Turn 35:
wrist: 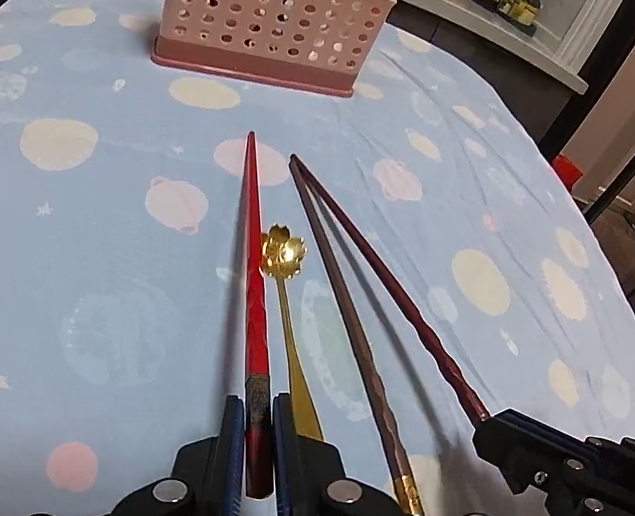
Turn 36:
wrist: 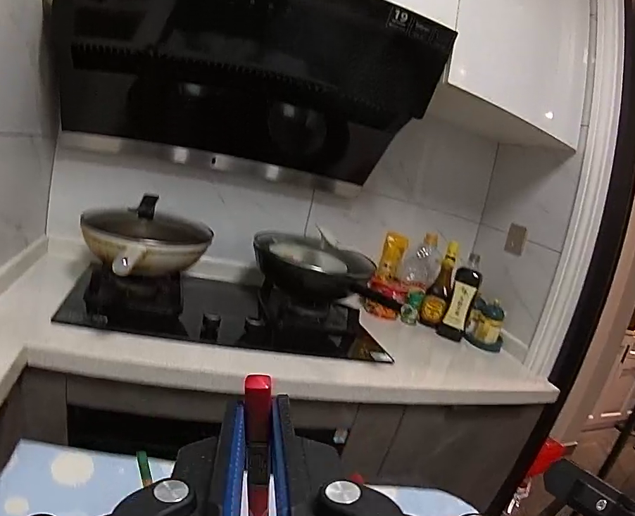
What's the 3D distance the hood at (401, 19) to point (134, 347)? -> About 88.4 centimeters apart.
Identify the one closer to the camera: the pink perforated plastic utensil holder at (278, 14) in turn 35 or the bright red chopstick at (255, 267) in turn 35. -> The bright red chopstick is closer.
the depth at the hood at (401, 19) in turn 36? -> 84.9 centimeters.
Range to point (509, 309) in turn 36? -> It's roughly 131.6 centimeters from the lens.
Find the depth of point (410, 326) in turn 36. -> 130.0 centimeters.
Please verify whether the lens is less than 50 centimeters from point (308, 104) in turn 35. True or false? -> True.
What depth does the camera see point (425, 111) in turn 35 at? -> Roughly 42.9 centimeters.
